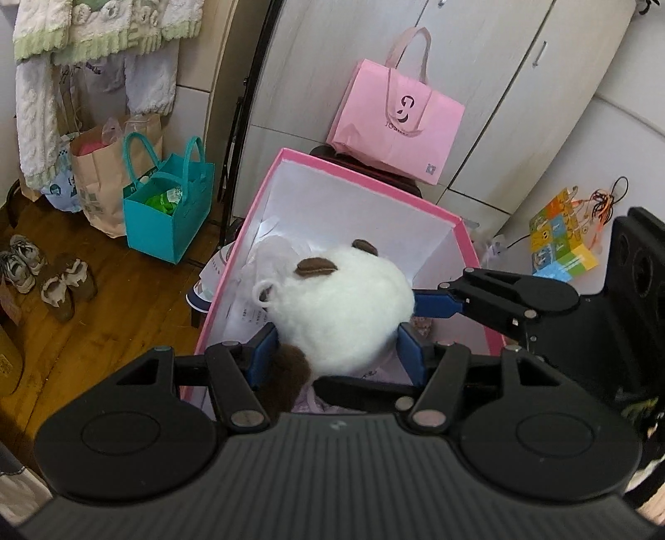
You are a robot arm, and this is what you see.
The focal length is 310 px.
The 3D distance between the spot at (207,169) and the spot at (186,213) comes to one hundred sixty-four millimetres.
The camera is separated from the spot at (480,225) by one thousand one hundred fifty-four millimetres.
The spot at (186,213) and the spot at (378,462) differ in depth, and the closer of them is the spot at (378,462).
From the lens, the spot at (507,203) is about one thousand seventy-one millimetres away.
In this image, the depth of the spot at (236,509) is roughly thirty-four millimetres.
